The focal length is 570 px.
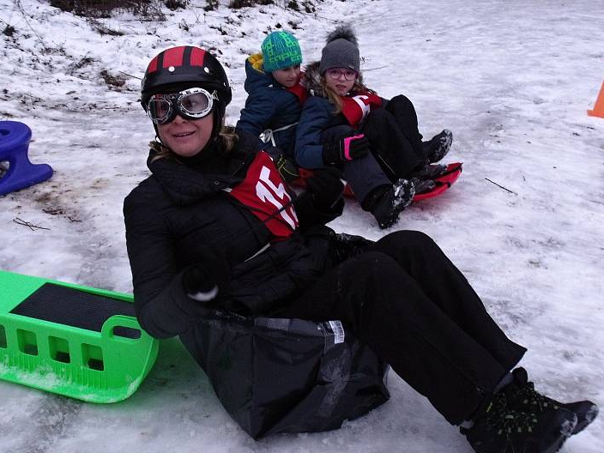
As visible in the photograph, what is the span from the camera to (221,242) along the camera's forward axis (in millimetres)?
2137

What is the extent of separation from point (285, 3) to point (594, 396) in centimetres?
1029

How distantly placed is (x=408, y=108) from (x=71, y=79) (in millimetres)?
4631

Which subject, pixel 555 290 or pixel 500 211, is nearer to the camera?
pixel 555 290

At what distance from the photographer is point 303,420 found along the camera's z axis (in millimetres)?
1982

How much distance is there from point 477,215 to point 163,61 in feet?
8.01

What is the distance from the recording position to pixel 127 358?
7.05 feet

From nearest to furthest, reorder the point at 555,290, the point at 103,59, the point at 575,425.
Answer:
1. the point at 575,425
2. the point at 555,290
3. the point at 103,59

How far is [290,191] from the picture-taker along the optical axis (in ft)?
8.12

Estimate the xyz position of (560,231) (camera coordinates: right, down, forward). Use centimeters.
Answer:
(161, 3, 360)

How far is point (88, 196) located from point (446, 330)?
3022mm

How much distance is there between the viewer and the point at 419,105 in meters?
6.14

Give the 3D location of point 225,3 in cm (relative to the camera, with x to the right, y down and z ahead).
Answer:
(-139, -405, 1031)

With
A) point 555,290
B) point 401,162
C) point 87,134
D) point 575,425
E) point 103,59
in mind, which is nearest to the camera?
point 575,425

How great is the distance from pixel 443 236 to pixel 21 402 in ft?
8.11

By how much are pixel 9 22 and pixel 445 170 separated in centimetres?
648

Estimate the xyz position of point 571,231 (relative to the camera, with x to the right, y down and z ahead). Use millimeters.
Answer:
(1676, 29, 3595)

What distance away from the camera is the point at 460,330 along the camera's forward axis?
1894mm

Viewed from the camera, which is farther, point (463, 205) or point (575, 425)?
point (463, 205)

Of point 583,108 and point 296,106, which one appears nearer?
point 296,106

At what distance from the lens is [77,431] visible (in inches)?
81.2

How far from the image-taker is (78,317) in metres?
2.34

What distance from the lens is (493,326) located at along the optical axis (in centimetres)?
202
